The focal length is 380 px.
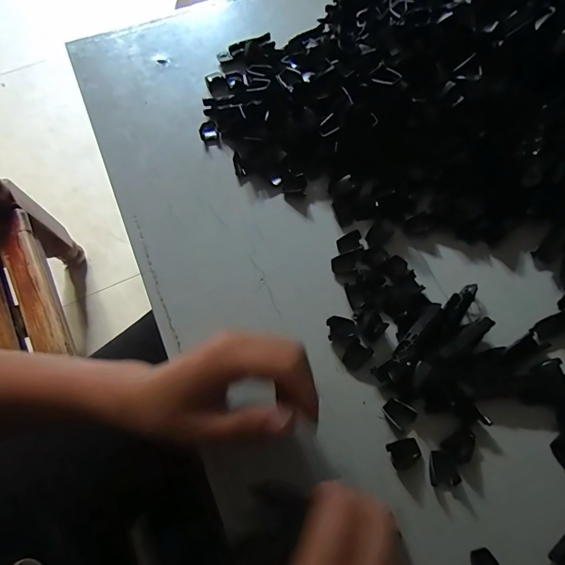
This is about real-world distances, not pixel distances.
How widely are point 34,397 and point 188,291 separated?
13.2 centimetres

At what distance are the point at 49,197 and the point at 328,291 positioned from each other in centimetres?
98.5

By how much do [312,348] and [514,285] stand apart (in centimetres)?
18.6

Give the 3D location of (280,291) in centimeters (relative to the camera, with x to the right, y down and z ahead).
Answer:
(-0.1, 0.8, 33.1)

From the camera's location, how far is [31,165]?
1.047m

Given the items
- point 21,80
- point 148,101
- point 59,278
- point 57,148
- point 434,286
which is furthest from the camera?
point 21,80

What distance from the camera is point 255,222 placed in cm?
35.8

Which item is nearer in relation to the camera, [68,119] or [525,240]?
[525,240]

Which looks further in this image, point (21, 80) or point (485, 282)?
point (21, 80)

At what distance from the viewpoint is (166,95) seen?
0.411 meters

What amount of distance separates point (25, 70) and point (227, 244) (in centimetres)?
128.5

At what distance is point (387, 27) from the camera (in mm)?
364

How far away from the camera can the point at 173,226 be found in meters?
0.355

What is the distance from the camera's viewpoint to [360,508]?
0.190 metres

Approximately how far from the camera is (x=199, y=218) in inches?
14.08

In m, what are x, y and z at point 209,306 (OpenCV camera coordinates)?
(-0.062, 0.020, 0.326)

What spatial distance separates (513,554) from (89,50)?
0.611 metres

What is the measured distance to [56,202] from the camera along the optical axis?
101.5 cm

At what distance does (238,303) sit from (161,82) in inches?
10.73

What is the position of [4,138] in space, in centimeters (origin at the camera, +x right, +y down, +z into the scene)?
(-79.2, -41.0, 109.4)

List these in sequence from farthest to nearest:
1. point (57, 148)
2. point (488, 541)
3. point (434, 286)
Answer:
point (57, 148) → point (434, 286) → point (488, 541)

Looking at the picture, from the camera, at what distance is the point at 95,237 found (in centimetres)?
97.5
